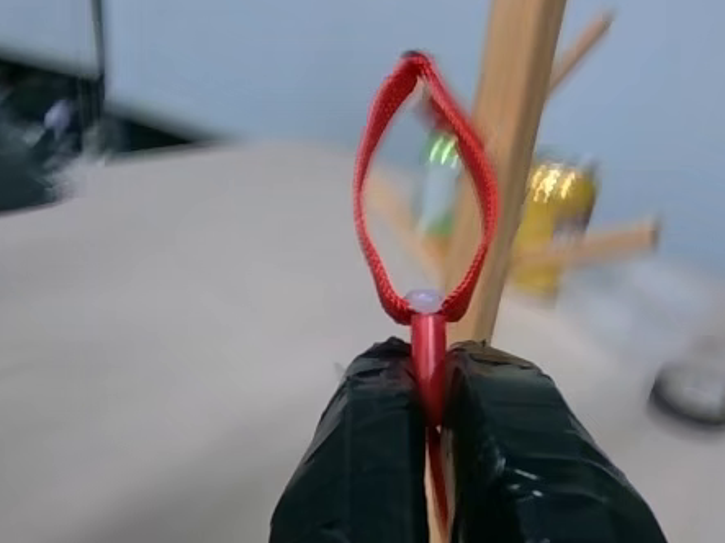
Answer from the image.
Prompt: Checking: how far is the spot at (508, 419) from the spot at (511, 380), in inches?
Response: 0.4 in

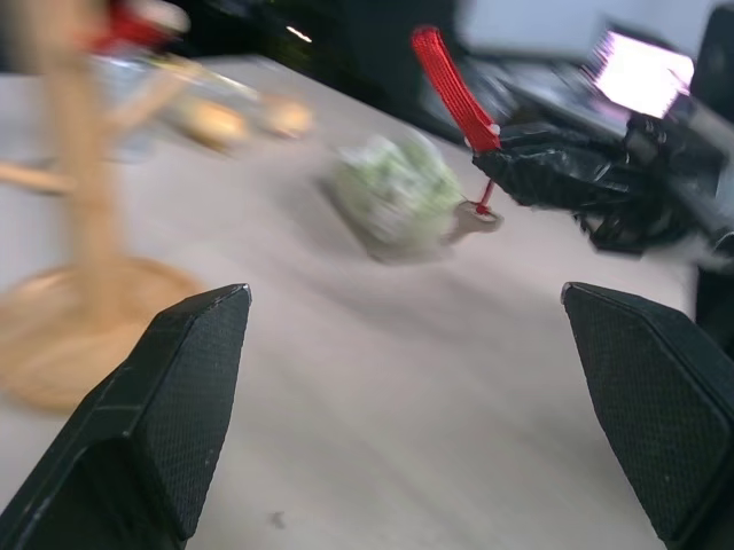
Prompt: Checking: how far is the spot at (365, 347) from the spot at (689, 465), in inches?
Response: 10.7 in

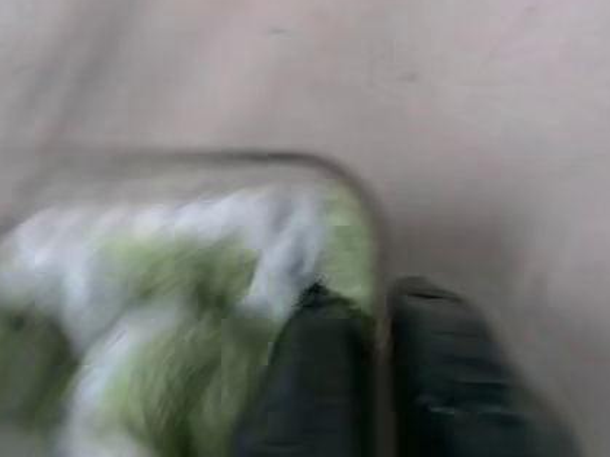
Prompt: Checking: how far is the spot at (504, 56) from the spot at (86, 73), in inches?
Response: 4.9 in

